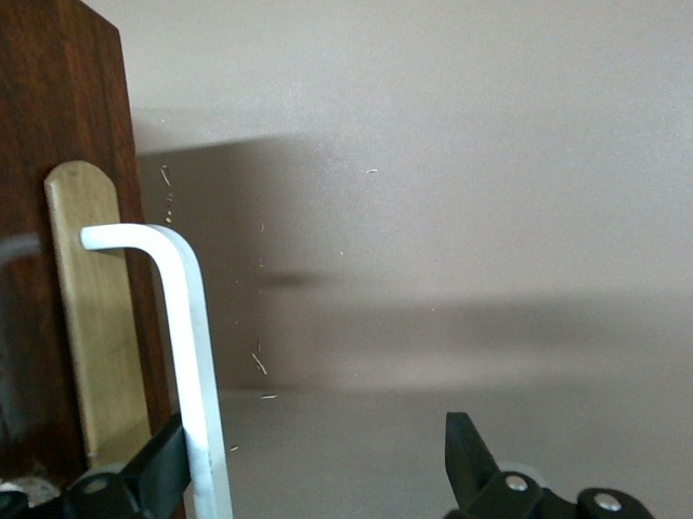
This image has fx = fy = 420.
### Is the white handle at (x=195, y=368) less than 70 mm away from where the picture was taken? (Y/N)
N.

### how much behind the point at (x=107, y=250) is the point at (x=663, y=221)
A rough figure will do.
Around 97 mm, I think.

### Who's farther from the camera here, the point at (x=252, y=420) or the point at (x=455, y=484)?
The point at (x=252, y=420), by depth.

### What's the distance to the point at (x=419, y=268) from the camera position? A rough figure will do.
266 mm from the camera.

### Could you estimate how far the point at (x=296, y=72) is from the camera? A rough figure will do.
Close to 264 mm.

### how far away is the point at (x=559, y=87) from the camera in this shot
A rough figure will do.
The depth is 245 mm.

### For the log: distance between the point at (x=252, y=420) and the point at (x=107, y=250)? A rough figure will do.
Around 184 mm, point to point.

